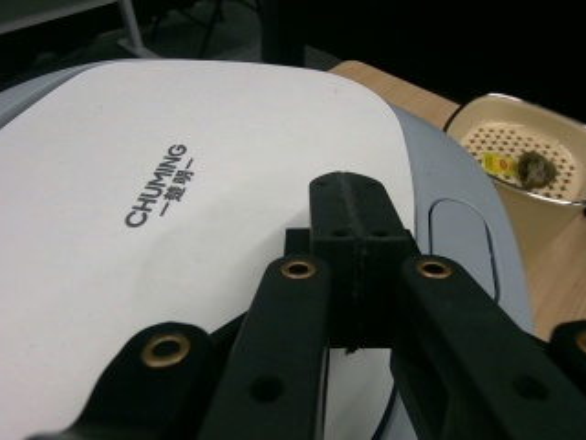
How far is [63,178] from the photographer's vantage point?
139 millimetres

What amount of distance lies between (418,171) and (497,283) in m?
0.05

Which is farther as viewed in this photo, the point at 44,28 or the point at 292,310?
the point at 44,28

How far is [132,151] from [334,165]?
0.07 metres

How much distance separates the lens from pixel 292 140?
154mm

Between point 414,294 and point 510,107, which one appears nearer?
point 414,294

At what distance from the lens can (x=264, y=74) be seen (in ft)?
0.61

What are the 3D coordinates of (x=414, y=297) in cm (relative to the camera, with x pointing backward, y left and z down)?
(-6.8, -2.1, 1.4)

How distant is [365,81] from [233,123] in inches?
22.21

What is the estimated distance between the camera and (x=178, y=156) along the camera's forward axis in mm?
146

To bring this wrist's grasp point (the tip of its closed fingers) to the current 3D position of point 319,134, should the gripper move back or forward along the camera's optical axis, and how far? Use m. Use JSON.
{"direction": "forward", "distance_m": 0.049}

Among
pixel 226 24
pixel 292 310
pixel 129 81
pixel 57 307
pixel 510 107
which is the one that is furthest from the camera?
pixel 226 24

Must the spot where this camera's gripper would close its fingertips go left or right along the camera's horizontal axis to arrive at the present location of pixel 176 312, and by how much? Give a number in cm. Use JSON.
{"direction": "left", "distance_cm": 3.9}

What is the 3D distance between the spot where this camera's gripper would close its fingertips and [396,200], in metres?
0.04

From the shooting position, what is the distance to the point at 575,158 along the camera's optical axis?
37.2cm

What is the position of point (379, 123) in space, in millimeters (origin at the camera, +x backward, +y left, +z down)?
(-161, -36, -39)

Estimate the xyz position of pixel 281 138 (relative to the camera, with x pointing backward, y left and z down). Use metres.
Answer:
(-0.154, 0.004, -0.031)

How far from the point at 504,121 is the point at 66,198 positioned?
41.6cm

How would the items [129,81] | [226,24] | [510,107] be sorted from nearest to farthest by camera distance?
1. [129,81]
2. [510,107]
3. [226,24]

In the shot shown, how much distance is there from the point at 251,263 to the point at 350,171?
2.05 inches

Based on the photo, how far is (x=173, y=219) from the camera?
0.13 meters

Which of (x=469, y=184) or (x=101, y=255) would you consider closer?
(x=101, y=255)

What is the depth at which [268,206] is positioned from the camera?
121mm

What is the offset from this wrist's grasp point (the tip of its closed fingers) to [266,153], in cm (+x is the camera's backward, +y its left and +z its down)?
(-4.1, 2.0, -2.0)

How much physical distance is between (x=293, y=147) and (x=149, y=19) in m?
2.37

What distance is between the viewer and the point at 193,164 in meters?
0.14

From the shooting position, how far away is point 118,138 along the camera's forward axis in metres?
0.15
